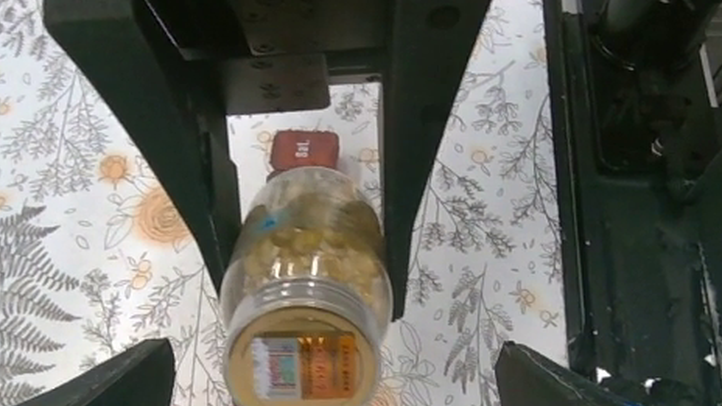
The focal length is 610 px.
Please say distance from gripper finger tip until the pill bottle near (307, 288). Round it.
Approximately 2 centimetres
